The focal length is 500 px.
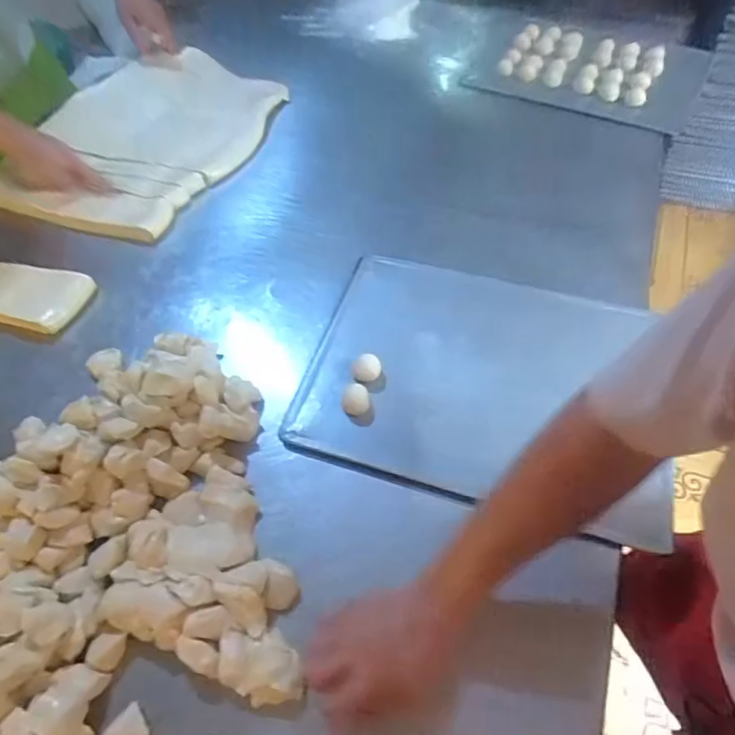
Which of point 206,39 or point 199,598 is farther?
point 206,39

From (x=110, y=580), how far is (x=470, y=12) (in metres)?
1.203

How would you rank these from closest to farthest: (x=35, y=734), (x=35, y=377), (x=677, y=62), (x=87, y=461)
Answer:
(x=35, y=734) < (x=87, y=461) < (x=35, y=377) < (x=677, y=62)

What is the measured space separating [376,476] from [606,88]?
823mm

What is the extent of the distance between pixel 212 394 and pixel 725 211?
168.4 cm

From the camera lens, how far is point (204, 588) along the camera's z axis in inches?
19.50

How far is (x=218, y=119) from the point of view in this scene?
1013mm

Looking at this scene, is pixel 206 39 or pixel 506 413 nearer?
pixel 506 413

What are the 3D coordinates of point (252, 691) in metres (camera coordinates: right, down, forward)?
(-0.107, 0.301, 0.464)

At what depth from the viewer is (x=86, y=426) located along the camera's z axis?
0.572m

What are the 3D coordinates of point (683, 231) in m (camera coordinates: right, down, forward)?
(0.995, -0.426, 1.570)

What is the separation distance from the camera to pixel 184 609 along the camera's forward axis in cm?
48.7

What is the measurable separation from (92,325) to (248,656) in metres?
0.525

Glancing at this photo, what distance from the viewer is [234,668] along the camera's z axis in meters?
0.467

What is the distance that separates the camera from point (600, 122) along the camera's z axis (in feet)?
3.311

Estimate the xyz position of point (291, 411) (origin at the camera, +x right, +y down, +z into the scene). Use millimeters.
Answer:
(-95, 55, 629)

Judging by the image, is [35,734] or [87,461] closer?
[35,734]

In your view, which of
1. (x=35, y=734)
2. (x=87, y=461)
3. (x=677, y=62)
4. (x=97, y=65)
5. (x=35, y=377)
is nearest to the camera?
(x=35, y=734)

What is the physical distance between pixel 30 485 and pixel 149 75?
0.793 meters

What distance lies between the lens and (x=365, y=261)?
28.69 inches

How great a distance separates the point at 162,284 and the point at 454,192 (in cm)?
79.4

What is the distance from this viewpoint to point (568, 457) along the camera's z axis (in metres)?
0.392

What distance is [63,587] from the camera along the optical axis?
511mm
